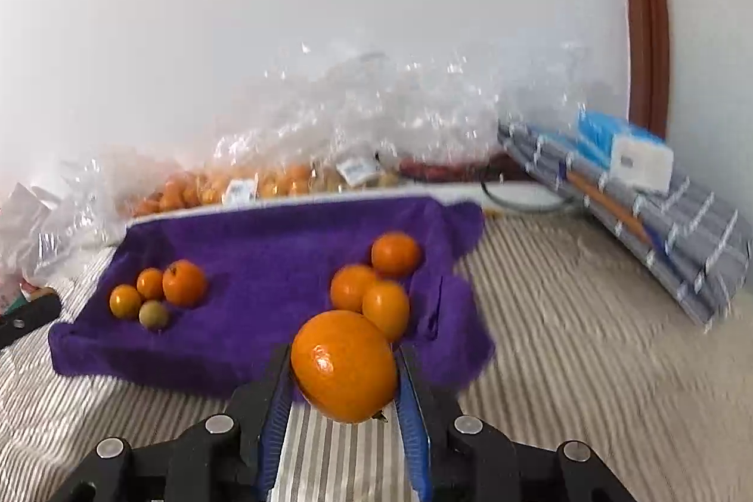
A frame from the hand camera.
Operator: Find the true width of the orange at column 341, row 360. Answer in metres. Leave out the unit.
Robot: 0.029
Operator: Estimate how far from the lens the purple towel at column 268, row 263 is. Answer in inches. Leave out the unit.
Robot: 14.0
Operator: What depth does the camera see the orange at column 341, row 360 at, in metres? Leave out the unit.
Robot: 0.101
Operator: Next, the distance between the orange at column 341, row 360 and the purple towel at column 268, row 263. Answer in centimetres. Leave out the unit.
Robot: 26.6
